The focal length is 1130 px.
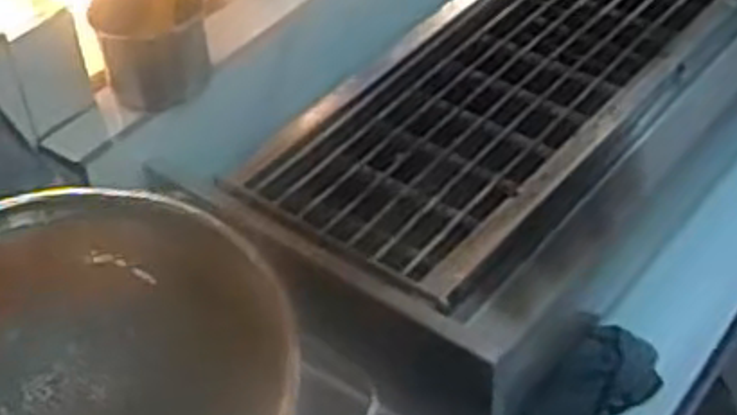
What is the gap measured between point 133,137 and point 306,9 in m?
0.228

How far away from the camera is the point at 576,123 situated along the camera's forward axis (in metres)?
0.950

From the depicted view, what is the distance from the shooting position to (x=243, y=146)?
0.972m

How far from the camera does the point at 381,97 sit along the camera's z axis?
39.32 inches

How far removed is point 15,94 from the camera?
85.8 cm

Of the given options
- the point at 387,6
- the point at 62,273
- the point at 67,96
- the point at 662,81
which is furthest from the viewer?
the point at 387,6

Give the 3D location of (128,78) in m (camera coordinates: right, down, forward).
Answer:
(-0.193, -0.105, 0.911)

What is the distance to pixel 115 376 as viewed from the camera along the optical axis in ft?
2.391

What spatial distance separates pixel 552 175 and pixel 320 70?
0.869ft

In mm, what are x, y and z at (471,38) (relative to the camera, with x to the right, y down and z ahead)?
(96, -158, 1041)

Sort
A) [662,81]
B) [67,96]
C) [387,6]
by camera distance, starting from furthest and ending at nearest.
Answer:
[387,6] → [662,81] → [67,96]

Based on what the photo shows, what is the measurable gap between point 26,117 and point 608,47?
1.673 ft

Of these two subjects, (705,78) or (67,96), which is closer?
(67,96)

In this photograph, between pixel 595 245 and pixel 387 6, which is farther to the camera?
pixel 387 6

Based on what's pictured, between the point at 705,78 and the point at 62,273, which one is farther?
the point at 705,78

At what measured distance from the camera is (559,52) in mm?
1024

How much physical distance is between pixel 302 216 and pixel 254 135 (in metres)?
0.128

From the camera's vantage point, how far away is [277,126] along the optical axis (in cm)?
100.6

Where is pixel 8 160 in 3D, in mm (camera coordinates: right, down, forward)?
(-261, -34, 824)

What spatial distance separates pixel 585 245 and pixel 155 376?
0.373 meters

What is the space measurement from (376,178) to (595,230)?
193 mm

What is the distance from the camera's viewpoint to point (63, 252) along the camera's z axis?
28.65 inches

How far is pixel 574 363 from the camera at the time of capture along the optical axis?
92.1 centimetres
